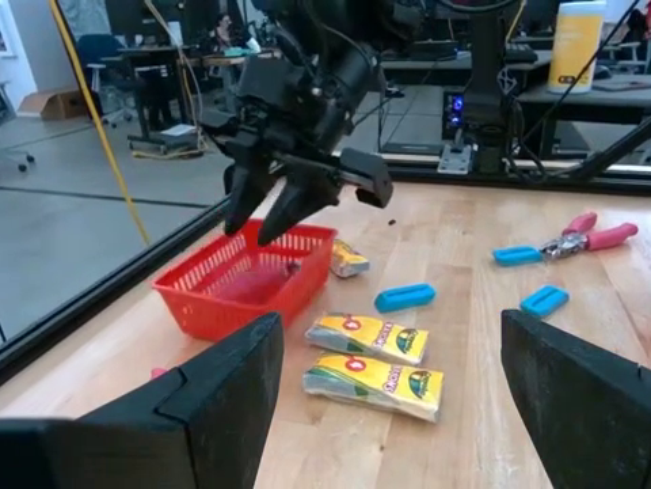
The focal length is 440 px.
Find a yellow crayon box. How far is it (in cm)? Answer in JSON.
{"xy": [346, 333], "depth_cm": 35.1}
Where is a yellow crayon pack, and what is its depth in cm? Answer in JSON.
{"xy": [354, 379], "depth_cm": 30.2}
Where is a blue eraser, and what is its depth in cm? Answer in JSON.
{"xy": [412, 296], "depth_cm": 41.5}
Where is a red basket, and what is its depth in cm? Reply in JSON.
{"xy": [210, 314], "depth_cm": 35.2}
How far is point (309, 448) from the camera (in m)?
0.280
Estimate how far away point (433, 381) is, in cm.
30.5
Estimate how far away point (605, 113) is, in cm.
107.5
